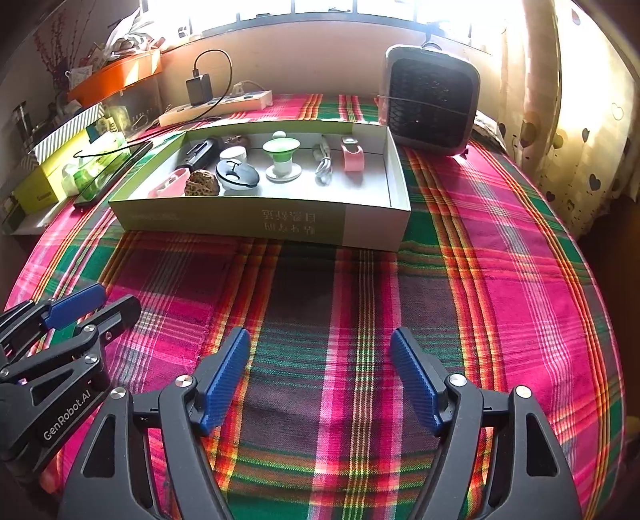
Find the depth of the spot at pixel (x=496, y=243).
a) 164.7 cm
b) 76.4 cm
c) 35.5 cm
d) 16.5 cm
-> d
camera to the pink holder at pixel (x=352, y=157) distance pls
a) 20.3 cm
b) 14.0 cm
-> a
please estimate depth for the spot at pixel (x=365, y=302)
a) 7.7 cm
b) 4.4 cm
c) 2.5 cm
d) 13.6 cm
-> d
Depth reading at the walnut at pixel (x=202, y=183)?
a) 17.4 cm
b) 26.6 cm
-> a
between the spot at pixel (x=393, y=368) and the green funnel at pixel (x=281, y=154) which is further from camera
a) the spot at pixel (x=393, y=368)
b) the green funnel at pixel (x=281, y=154)
-> b
How far off is the spot at pixel (x=123, y=379) from whoever took this picture?
a) 56.6 cm
b) 17.9 cm
c) 10.1 cm
d) 31.9 cm
-> c
Please compare the spot at pixel (x=314, y=211) and the spot at pixel (x=237, y=91) and say which is nearer to the camera.
a) the spot at pixel (x=237, y=91)
b) the spot at pixel (x=314, y=211)
-> b
Need depth of the spot at pixel (x=330, y=225) from the camera.
a) 30.7 cm
b) 14.6 cm
-> b
